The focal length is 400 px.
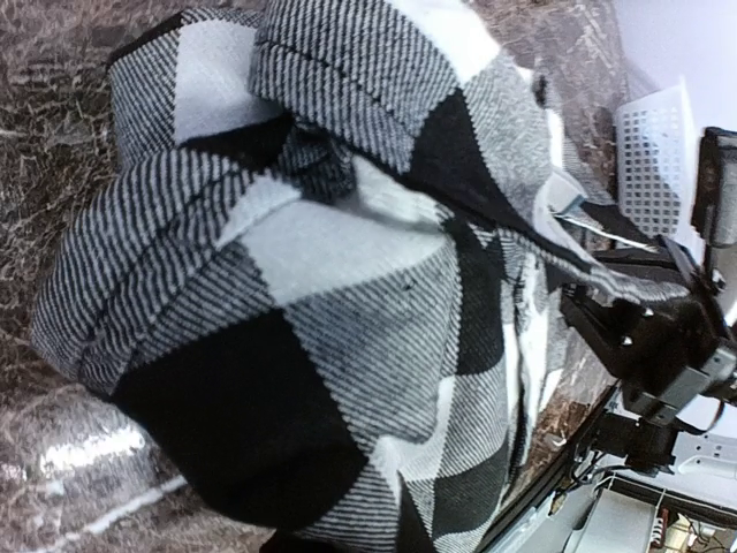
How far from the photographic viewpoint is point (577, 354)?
1.300 feet

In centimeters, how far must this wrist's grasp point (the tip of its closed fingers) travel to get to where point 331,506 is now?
3.7

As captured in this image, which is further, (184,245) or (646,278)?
(646,278)

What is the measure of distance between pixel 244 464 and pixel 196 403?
1.3 cm

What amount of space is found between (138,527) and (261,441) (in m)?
0.122

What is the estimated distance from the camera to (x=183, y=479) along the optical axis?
0.135 metres

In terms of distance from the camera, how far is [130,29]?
10.2 cm

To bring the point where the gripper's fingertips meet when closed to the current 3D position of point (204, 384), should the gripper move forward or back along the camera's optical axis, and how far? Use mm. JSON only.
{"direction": "back", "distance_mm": 31}

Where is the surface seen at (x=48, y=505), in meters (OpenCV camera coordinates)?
(-0.117, 0.086, 0.099)

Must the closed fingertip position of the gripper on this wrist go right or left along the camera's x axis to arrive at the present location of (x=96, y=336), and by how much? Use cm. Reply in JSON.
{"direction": "left", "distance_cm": 4.9}

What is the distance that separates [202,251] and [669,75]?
79.3 cm

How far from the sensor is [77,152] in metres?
0.101

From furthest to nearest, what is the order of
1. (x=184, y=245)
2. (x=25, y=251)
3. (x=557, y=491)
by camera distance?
1. (x=557, y=491)
2. (x=25, y=251)
3. (x=184, y=245)

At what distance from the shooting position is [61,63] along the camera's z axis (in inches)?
3.56

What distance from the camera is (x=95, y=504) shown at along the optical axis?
0.112m

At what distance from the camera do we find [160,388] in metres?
0.061

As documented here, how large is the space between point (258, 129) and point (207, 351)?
4.4cm

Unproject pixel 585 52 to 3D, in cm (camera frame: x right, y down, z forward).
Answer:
(26.1, -25.9, 35.1)

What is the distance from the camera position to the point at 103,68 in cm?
10.0

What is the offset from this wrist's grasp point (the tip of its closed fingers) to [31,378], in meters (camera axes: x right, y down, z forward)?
(-0.111, -0.021, 0.005)

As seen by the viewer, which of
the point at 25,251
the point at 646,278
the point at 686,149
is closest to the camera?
the point at 25,251

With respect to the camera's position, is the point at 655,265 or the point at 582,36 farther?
the point at 582,36

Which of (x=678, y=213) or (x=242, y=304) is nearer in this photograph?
(x=242, y=304)

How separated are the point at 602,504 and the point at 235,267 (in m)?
0.952

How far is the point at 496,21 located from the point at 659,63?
54.1 centimetres

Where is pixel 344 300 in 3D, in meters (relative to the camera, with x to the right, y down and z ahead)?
(-0.002, 0.004, 0.066)

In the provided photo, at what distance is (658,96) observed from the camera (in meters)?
0.354
